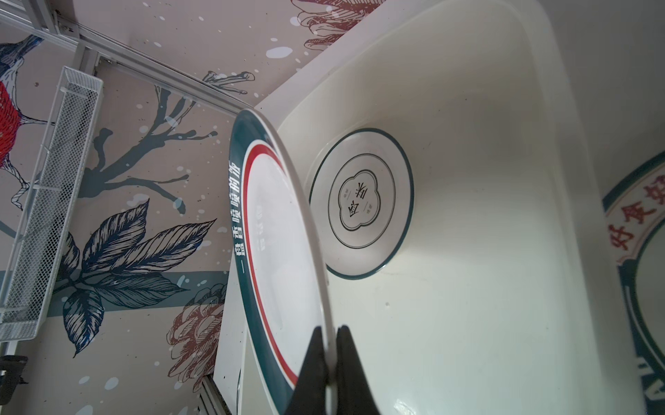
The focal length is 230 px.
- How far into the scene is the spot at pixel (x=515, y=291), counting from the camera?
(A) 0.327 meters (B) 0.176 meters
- B
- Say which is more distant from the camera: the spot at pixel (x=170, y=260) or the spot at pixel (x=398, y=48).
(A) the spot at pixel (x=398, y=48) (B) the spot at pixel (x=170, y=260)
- B
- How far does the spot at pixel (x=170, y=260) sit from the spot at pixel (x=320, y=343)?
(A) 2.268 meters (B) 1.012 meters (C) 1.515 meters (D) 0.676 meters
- D
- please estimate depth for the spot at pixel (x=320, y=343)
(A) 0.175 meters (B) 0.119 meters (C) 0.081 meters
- C
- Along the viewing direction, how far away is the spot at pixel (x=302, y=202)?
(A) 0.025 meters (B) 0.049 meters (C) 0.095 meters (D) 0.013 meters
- C
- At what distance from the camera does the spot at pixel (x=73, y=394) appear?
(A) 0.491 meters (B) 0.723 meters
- A
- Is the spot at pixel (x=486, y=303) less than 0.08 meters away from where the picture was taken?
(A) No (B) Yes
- A
